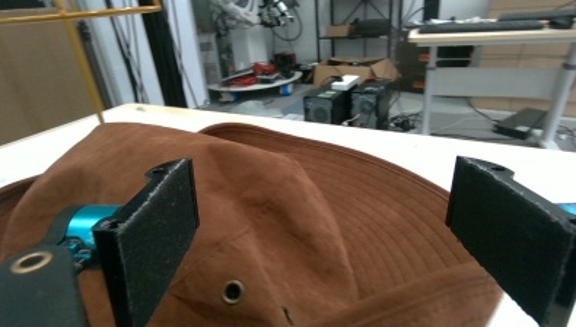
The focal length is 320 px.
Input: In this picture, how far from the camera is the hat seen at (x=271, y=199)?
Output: Its depth is about 0.16 meters.
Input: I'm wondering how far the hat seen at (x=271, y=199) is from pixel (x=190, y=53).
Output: About 2.74 meters, straight-line.
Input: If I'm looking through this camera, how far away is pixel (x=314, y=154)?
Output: It's 0.30 meters away.
